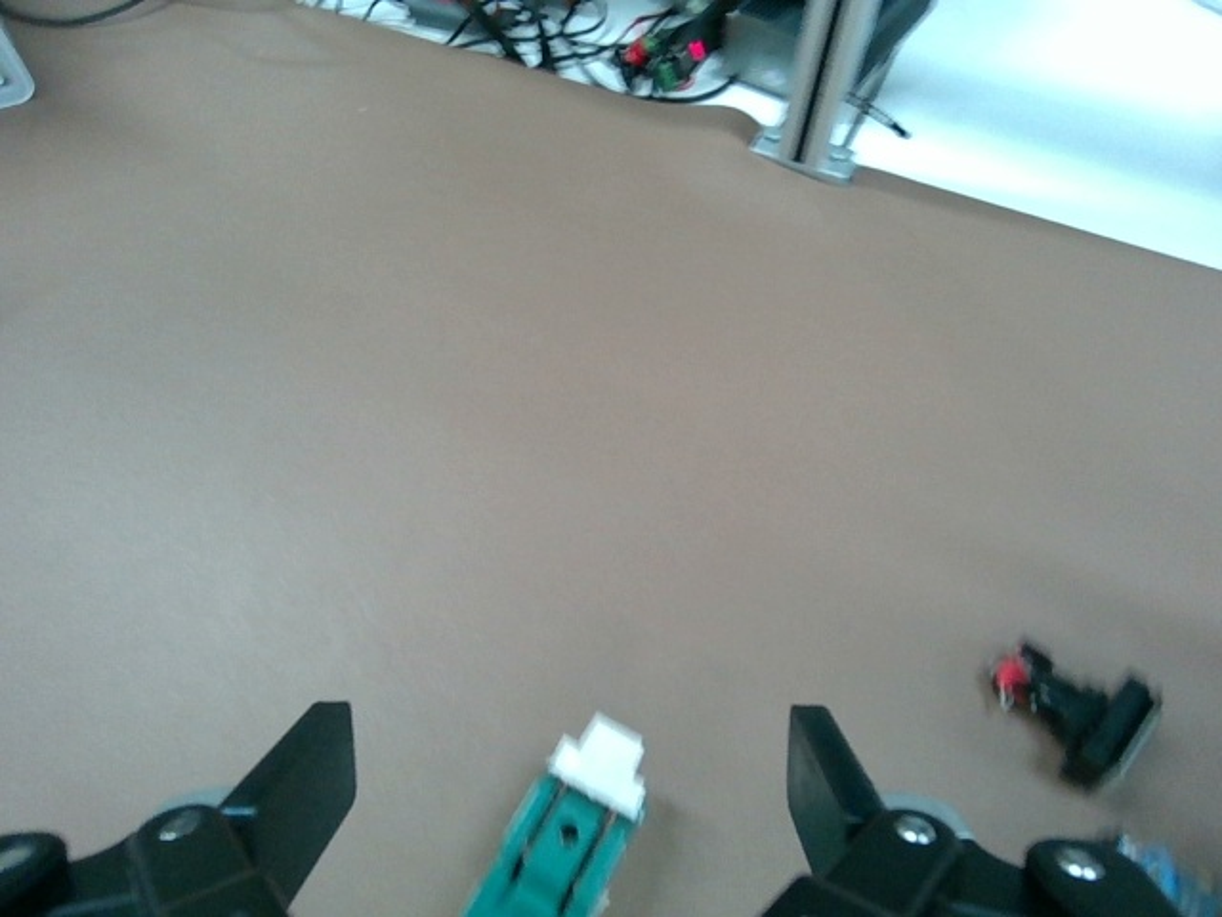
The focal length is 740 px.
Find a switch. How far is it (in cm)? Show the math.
Location: (568, 853)
Opposite edges: (519, 808), (618, 861)
Span in pixels = √((618 - 519)² + (861 - 808)²) = 112 px
Actual span ≈ 4.3 cm
Distance = focal length × actual span / span in pixels = 740 × 4.3 / 112 = 28.4 cm
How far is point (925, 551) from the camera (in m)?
0.406
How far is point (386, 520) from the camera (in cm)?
40.5
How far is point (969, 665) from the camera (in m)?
0.370
